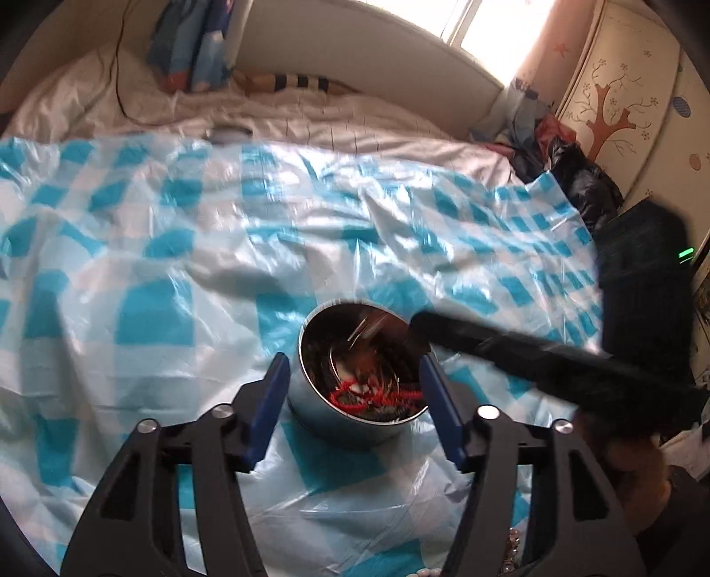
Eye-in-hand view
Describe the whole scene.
A shiny blue-and-white checked plastic sheet covers the surface, and a metal container with red and shiny things inside stands on it. Dark gripper jaws come in from the bottom, and a hand holds a blurred black device on the right. Behind are rumpled pale bedding, a bright window and a panel decorated with a reddish tree.
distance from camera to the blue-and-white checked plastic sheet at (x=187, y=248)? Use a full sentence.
The estimated depth of the blue-and-white checked plastic sheet at (x=187, y=248) from the camera is 220 mm.
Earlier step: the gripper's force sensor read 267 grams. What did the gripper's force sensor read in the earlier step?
It read 267 grams.
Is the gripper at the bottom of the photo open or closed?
The gripper is open.
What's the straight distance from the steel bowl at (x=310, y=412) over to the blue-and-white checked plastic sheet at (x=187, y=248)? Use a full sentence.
A string stretched from the steel bowl at (x=310, y=412) to the blue-and-white checked plastic sheet at (x=187, y=248) would measure 184 mm.
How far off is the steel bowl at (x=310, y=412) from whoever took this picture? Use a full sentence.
The range from the camera to the steel bowl at (x=310, y=412) is 153 mm.
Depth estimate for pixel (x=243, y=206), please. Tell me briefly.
The photo places pixel (x=243, y=206) at a depth of 302 mm.
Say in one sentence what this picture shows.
A gripper's two dark jaws reach toward a round metal container holding red and shiny items on a checked plastic sheet, with another black device held in a hand at the right.
